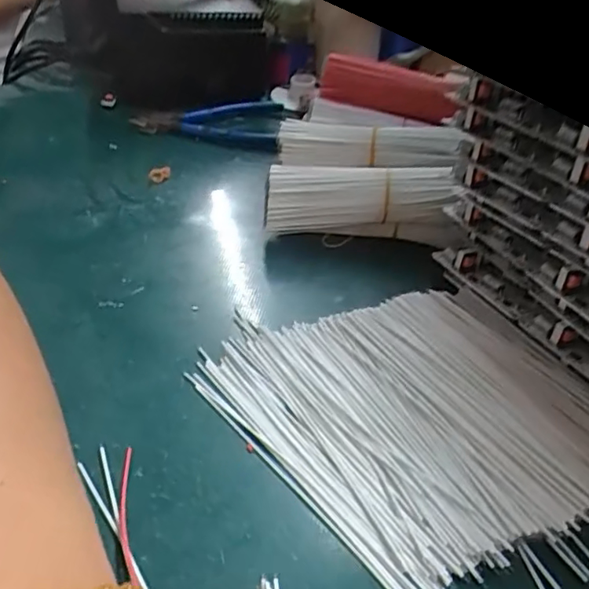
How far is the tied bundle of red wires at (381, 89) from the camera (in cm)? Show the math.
Edge pixels: (321, 74), (459, 107)
True span ≈ 9.4 cm
Apparent span = √((459 − 321)² + (107 − 74)²) = 142 px
Focal length ≈ 570 px
Depth = focal length × true span ÷ apparent span = 570 × 9.4 ÷ 142 = 37.7 cm
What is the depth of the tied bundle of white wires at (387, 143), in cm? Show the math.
Edge pixels: (278, 132), (473, 141)
True span ≈ 12.1 cm
Apparent span = √((473 − 278)² + (141 − 132)²) = 195 px
Depth = focal length × true span ÷ apparent span = 570 × 12.1 ÷ 195 = 35.4 cm
